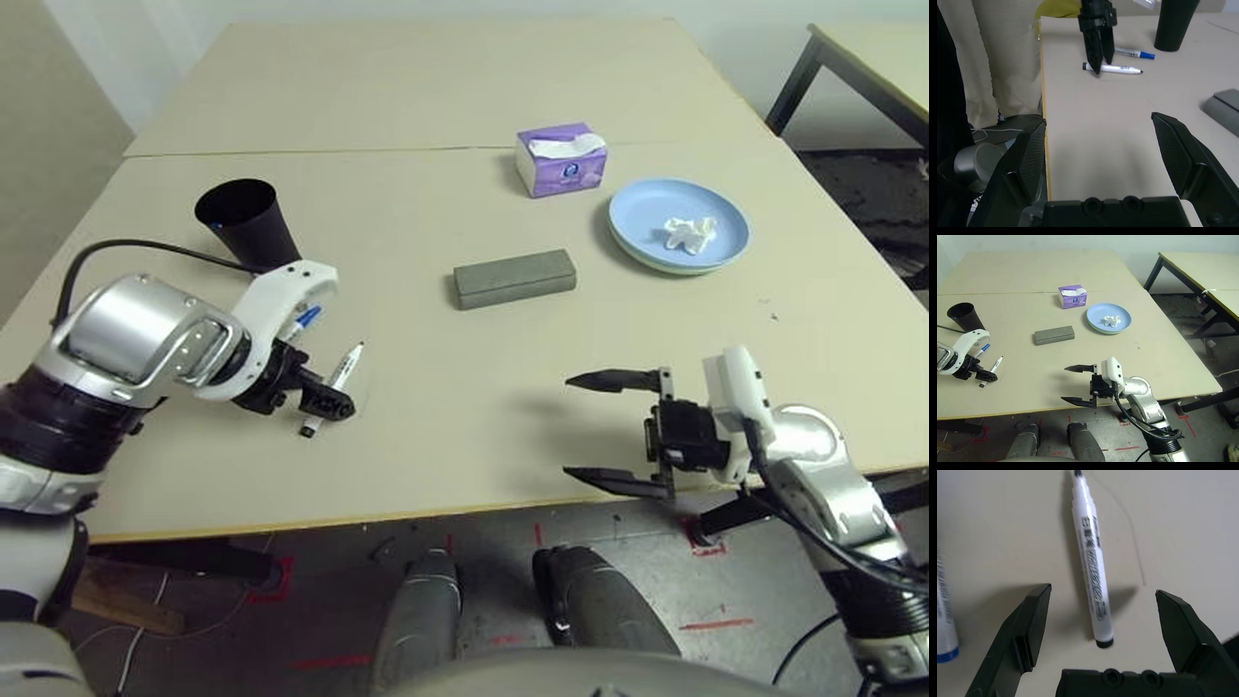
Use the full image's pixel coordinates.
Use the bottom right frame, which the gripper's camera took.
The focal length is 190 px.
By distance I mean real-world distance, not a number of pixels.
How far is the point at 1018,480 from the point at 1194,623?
127 millimetres

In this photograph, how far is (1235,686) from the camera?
0.065 meters

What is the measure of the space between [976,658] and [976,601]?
0.047 metres

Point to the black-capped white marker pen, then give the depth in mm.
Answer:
(1090, 554), 121 mm

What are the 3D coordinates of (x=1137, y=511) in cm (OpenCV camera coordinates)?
(3.4, -5.1, 12.7)

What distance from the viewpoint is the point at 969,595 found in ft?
0.421

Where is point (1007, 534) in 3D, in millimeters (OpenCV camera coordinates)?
(-53, -33, 122)

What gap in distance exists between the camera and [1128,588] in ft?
0.466

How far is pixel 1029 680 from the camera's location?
153 mm

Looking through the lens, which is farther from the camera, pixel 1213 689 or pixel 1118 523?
pixel 1118 523

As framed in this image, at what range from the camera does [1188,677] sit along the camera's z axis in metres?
0.061

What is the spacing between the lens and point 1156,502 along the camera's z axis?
4.98 inches

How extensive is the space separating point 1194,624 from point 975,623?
0.460ft

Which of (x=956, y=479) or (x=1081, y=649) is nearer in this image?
(x=956, y=479)

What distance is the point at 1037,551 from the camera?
12.7 cm

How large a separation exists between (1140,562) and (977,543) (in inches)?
4.44

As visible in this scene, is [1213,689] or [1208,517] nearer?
[1213,689]

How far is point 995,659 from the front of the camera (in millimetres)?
66
